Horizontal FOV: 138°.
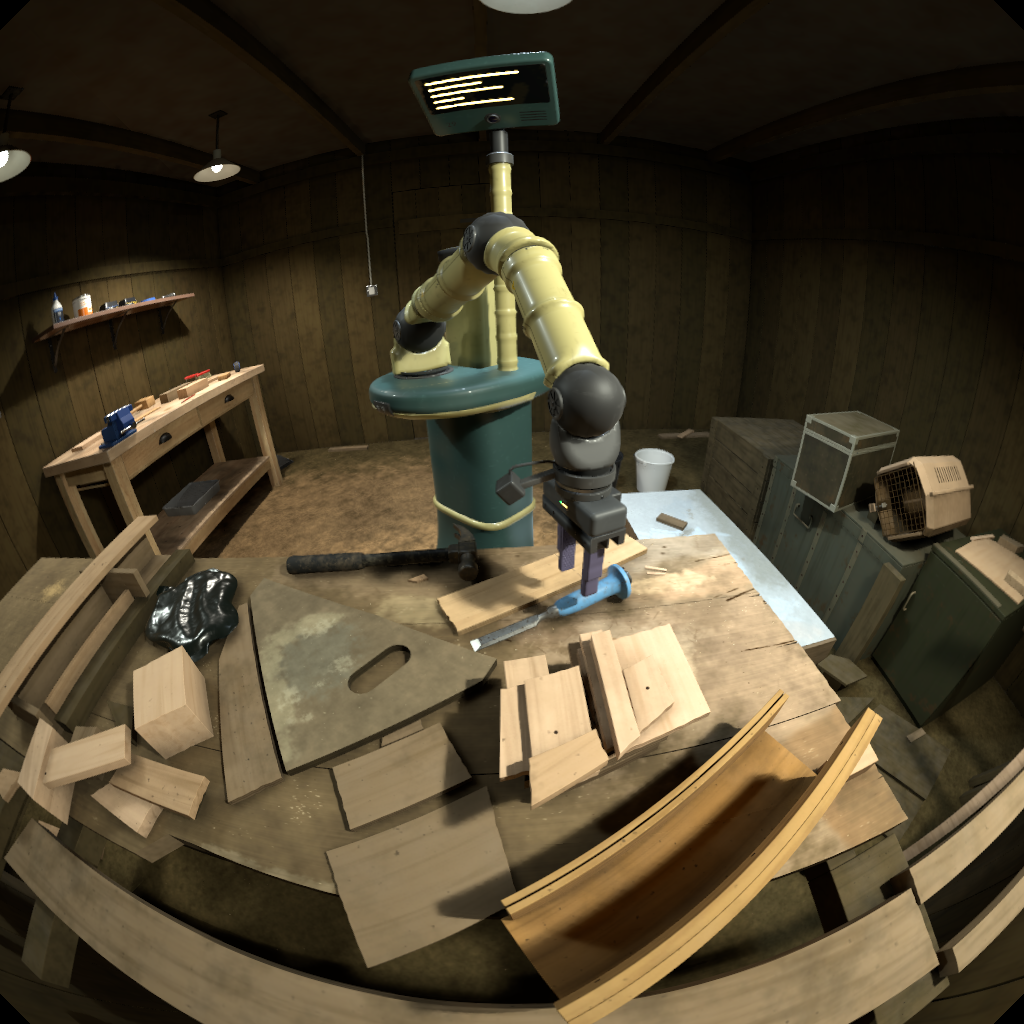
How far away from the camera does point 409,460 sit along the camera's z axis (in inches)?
118.78

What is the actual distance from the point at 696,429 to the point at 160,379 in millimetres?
4178

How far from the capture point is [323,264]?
8.544 ft

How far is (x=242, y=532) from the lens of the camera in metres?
2.228

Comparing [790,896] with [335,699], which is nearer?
[335,699]

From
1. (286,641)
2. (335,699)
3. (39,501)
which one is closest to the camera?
(335,699)

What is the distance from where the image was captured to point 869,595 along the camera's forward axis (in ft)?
3.594

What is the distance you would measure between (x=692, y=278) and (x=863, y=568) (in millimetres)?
2627

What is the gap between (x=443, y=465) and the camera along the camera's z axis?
1.121 meters

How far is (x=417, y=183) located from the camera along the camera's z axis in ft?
7.741

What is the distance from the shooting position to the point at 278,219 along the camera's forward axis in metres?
2.359

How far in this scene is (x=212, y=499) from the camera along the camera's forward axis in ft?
6.864

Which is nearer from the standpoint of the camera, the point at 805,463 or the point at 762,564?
the point at 805,463

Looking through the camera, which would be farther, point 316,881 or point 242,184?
point 242,184

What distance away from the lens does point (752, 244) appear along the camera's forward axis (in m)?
2.615

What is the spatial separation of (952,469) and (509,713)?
1729 mm

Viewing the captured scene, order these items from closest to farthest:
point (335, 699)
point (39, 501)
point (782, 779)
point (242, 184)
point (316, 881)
point (316, 881) < point (782, 779) < point (335, 699) < point (39, 501) < point (242, 184)

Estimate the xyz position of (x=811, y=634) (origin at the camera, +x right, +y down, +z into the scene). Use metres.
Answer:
(1.094, 0.448, 1.236)

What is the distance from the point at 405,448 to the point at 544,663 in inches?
118.94

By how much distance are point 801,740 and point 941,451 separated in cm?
213.0

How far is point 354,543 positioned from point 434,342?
1.500 meters

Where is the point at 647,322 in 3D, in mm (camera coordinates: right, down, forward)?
(1064, -1488, 2986)

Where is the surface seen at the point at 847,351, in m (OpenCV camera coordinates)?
(2.078, -0.994, 1.914)
